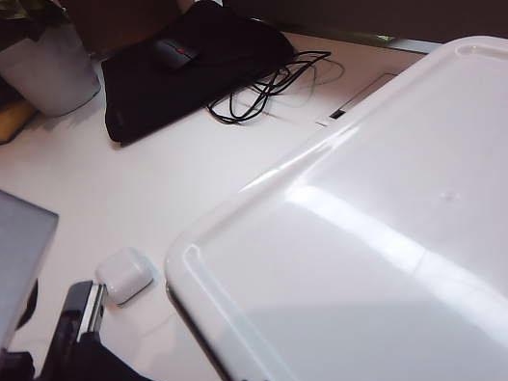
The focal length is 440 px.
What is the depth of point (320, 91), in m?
0.558
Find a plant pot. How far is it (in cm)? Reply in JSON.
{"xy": [48, 69], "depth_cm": 73.1}
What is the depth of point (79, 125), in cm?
72.7
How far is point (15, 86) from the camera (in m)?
0.752
